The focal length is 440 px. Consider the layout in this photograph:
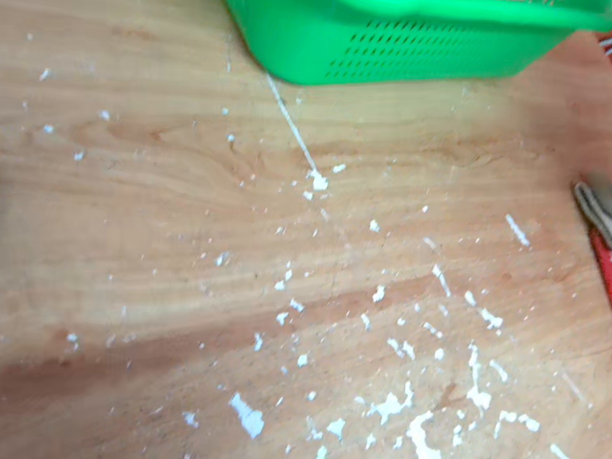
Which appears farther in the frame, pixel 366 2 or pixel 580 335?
pixel 580 335

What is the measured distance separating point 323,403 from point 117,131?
0.166 m

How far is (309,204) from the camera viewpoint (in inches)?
10.47

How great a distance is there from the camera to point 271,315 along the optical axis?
0.221 metres

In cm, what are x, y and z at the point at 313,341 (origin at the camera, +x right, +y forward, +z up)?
(0.5, 22.3, -5.4)

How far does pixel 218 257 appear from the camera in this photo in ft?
0.739

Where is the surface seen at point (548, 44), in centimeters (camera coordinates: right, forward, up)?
(21.3, 38.2, 15.0)

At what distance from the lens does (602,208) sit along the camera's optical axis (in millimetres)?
379

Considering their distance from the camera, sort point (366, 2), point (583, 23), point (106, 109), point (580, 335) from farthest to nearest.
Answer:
point (583, 23)
point (580, 335)
point (106, 109)
point (366, 2)

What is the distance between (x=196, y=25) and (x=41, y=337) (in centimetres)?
20.4

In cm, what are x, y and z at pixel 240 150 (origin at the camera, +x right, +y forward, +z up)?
(-3.6, 26.5, 4.2)

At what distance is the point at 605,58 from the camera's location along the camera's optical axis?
0.602 meters

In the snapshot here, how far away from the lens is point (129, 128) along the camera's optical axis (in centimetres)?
24.3

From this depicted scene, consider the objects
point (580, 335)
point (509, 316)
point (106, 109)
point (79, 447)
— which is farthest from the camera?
point (580, 335)

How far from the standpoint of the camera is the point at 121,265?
205 millimetres

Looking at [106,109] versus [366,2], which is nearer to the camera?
[366,2]

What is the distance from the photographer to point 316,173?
280 millimetres

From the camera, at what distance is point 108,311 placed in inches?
7.61

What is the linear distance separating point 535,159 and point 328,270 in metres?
0.265

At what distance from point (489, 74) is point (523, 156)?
0.079 metres

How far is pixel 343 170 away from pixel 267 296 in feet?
0.343

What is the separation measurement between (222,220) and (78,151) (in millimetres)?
73

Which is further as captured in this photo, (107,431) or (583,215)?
(583,215)
